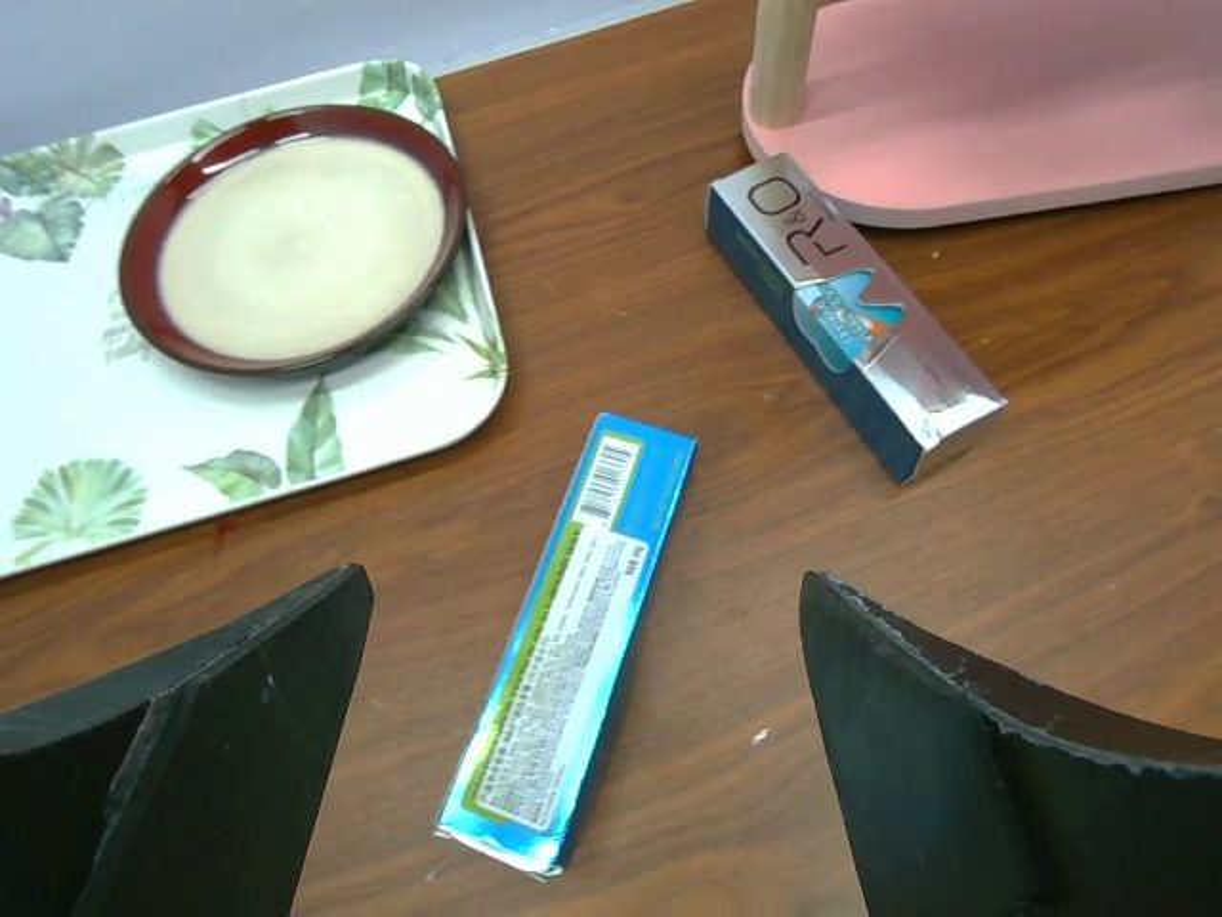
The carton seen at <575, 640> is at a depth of 0.304 m.
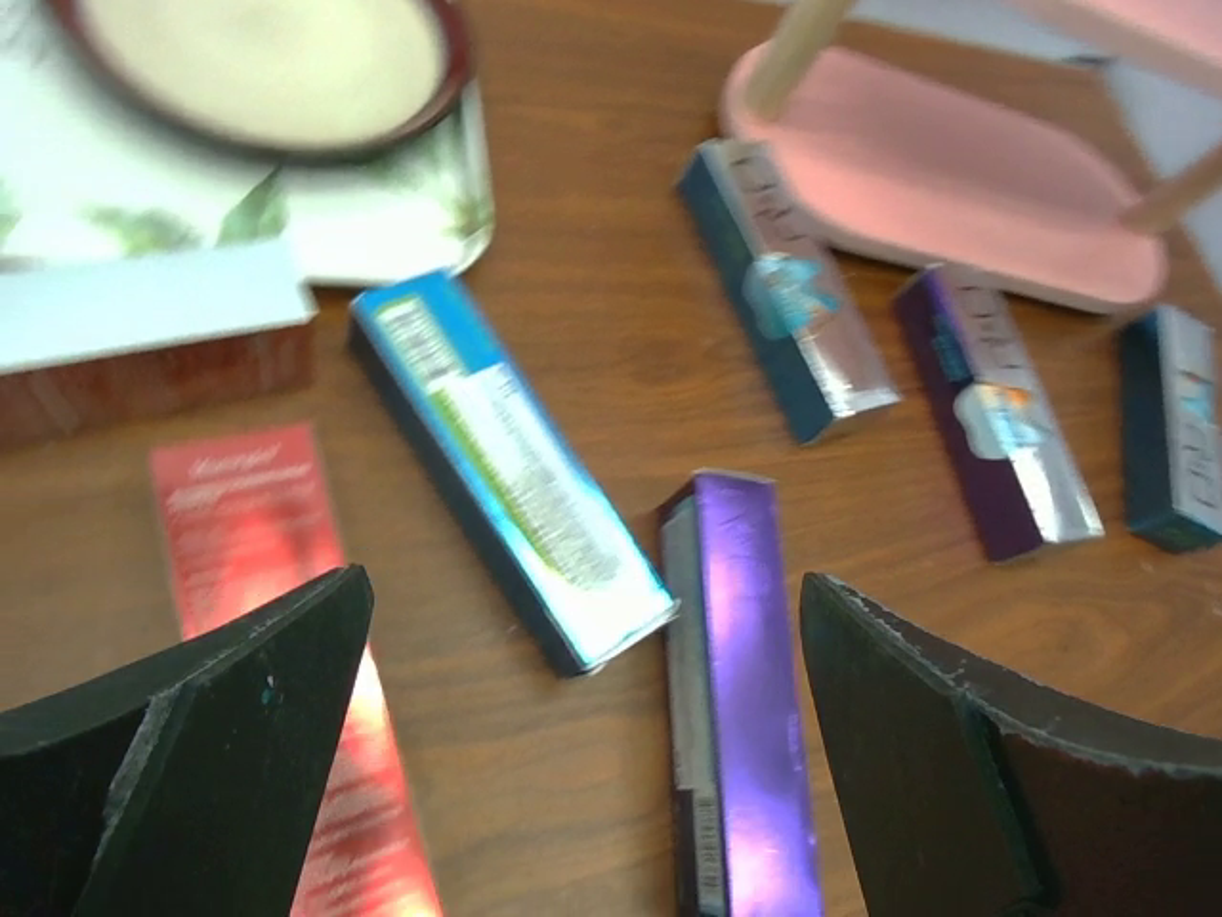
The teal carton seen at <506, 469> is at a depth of 0.314 m.
